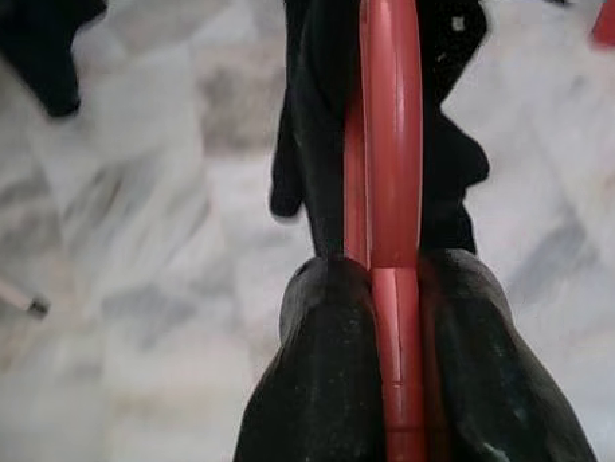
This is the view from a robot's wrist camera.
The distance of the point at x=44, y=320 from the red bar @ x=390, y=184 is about 1058mm.
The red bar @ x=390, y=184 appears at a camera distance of 84mm.
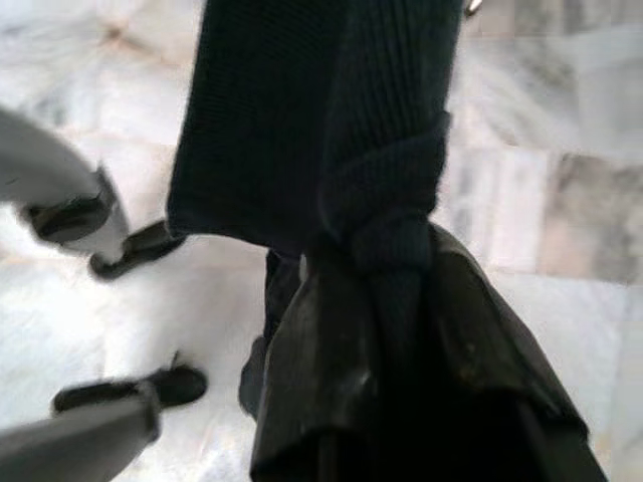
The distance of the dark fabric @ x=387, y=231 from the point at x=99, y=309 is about 790mm.
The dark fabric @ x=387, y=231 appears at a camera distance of 66mm.
